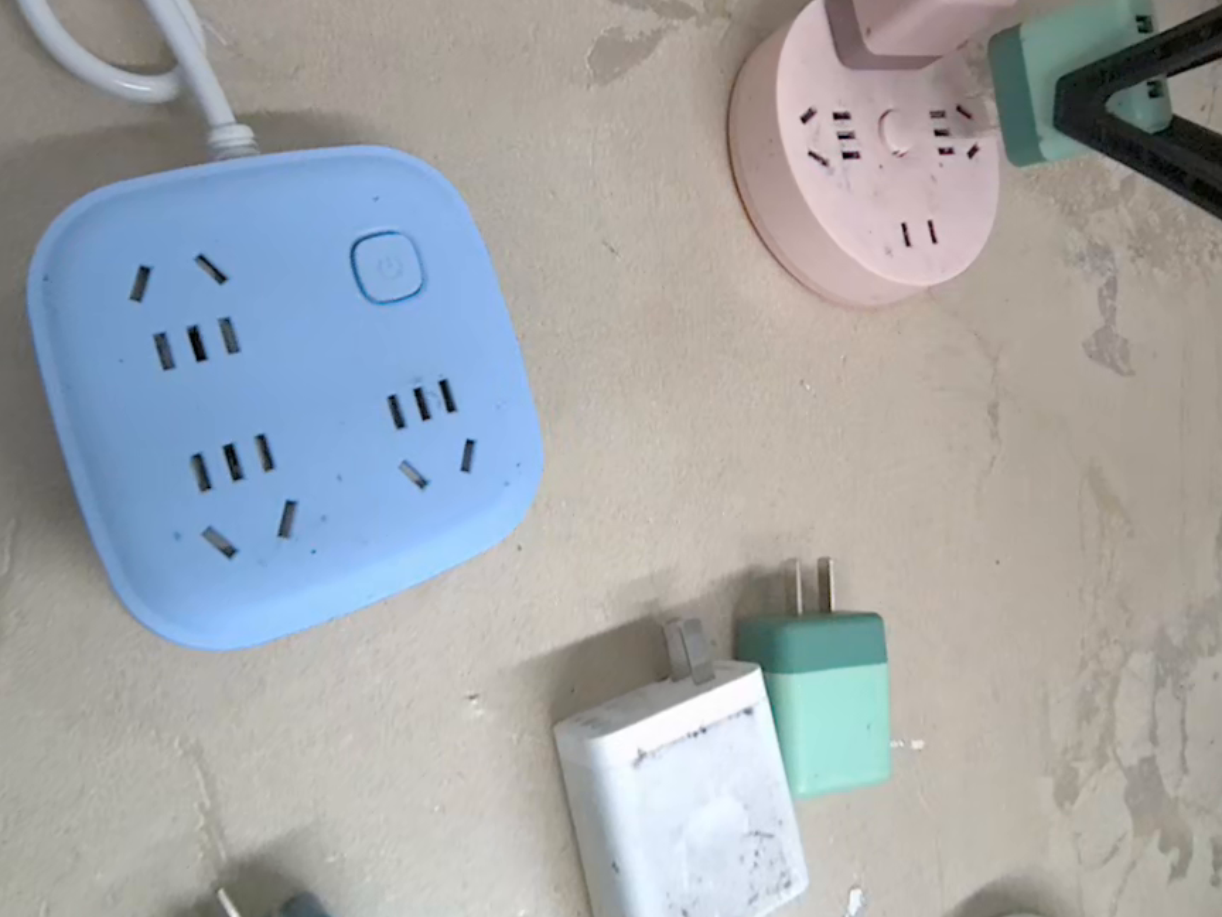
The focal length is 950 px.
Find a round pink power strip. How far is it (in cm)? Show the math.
Position in the image: (866, 160)
Endpoints: (761, 44), (958, 272)
Span in pixels = √((958 − 761)² + (272 − 44)²) = 301 px
Actual span ≈ 9.8 cm
Depth = focal length × actual span / span in pixels = 950 × 9.8 / 301 = 30.9 cm
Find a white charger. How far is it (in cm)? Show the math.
Position in the image: (668, 756)
Endpoints: (572, 822), (784, 772)
Span in pixels = √((784 − 572)² + (822 − 772)²) = 218 px
Actual span ≈ 5.6 cm
Depth = focal length × actual span / span in pixels = 950 × 5.6 / 218 = 24.4 cm
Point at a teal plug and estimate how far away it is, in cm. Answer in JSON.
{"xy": [819, 650], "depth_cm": 27.5}
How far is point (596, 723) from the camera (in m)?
0.24
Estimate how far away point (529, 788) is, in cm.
25.1
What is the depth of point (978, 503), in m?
0.35
